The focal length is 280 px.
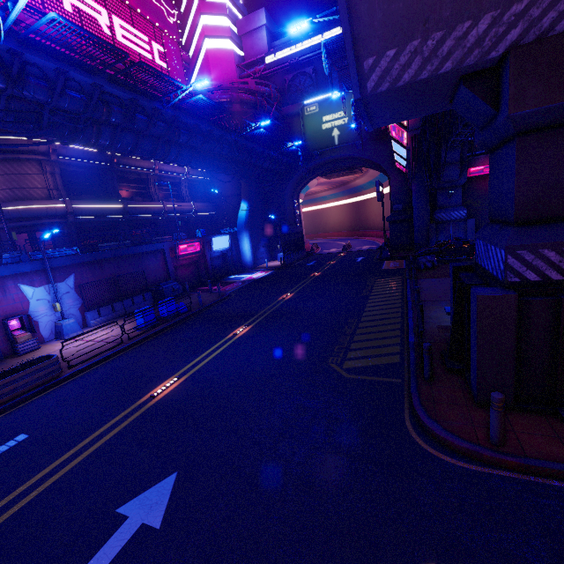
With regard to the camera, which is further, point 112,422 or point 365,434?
point 112,422

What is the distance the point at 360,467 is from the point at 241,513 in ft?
7.94

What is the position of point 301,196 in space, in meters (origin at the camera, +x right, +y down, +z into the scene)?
(3.19, -13.69, 45.41)

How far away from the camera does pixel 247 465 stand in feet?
20.0

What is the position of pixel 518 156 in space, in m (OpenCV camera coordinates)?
(5.06, -2.69, 6.03)

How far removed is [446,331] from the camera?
1063cm

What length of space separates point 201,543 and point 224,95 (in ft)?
107

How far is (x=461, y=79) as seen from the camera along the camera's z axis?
6.38m

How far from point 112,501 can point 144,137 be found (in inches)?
653

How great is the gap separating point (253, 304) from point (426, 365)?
12.7 m

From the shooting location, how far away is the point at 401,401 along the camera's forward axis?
7.44 m

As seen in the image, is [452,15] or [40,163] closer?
[452,15]

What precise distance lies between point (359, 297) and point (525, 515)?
13.1 m

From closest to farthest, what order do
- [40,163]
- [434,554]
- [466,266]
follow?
[434,554], [466,266], [40,163]

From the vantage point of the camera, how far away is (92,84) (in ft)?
41.8

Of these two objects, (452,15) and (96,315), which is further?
(96,315)

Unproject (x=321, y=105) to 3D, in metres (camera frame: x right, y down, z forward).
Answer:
(4.54, -20.44, 32.62)

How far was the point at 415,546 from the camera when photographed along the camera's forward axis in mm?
4223

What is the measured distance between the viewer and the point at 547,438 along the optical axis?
5.51 meters

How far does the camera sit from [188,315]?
1788 centimetres

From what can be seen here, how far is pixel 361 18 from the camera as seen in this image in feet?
17.7

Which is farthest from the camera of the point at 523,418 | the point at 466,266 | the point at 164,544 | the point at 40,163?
the point at 40,163

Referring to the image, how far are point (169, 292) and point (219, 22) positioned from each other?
118ft
